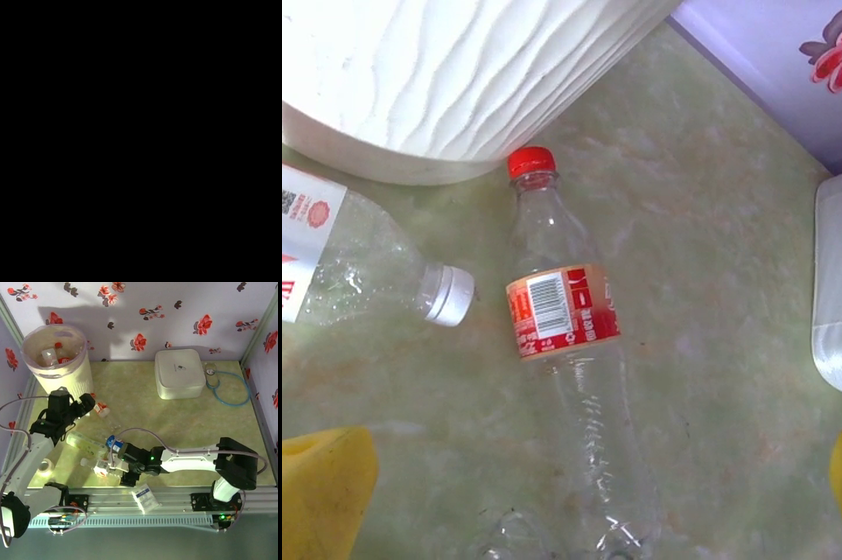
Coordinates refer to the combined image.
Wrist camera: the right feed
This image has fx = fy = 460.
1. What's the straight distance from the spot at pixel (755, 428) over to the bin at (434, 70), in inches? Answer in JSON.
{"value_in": 14.1}
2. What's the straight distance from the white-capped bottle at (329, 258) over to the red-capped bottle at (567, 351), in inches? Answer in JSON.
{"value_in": 4.8}
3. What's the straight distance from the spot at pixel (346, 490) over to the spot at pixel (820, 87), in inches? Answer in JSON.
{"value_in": 22.1}
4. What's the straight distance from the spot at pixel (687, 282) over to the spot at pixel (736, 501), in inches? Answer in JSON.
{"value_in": 7.0}
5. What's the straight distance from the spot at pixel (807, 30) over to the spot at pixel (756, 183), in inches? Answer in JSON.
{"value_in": 6.1}
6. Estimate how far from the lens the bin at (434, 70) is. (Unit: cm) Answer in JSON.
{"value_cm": 17.6}
